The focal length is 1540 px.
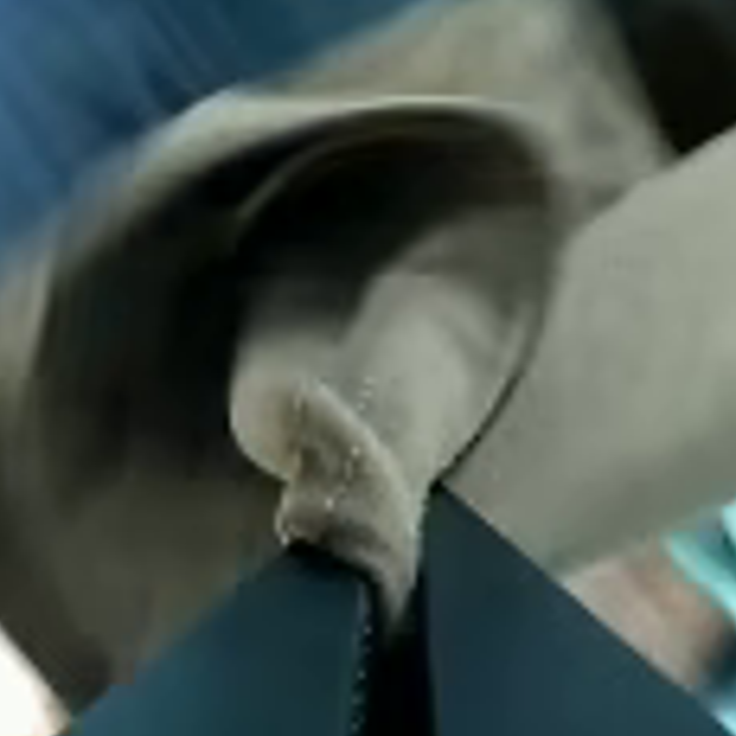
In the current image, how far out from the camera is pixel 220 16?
94.2 centimetres

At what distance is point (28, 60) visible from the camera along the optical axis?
0.811 m

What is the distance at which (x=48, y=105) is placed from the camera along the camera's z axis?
2.619 ft

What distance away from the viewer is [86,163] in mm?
805
